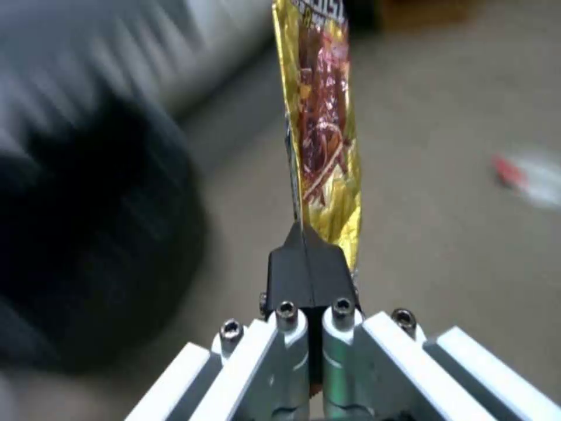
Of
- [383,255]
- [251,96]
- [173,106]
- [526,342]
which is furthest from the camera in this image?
[251,96]

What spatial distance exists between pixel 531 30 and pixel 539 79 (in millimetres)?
339

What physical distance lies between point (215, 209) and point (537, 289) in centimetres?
73.5

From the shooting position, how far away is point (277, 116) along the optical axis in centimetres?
112.4

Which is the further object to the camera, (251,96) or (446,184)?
(251,96)

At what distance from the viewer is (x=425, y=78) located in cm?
101.7

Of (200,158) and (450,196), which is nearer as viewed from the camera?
(450,196)

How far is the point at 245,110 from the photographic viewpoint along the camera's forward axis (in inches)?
40.29

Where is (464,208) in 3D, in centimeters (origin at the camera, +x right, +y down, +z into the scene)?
(37.3, 0.3, 57.6)

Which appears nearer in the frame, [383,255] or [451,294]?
[451,294]

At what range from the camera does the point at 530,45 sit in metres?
0.94

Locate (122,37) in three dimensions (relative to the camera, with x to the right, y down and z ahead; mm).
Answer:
(-368, -296, 668)

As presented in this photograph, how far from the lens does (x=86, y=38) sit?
61.6cm

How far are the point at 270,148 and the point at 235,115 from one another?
0.486ft

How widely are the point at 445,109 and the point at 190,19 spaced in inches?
29.37

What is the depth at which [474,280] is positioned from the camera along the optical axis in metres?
0.47

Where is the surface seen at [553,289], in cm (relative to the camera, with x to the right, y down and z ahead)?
(40.7, 9.3, 42.4)

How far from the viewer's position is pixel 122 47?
67.0 centimetres

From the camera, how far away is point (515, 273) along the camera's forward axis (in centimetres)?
45.6

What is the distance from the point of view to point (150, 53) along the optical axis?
713mm

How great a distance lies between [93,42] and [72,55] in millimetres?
49

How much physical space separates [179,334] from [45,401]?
11.22 inches

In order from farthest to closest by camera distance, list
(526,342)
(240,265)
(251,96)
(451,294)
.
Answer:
1. (251,96)
2. (240,265)
3. (451,294)
4. (526,342)
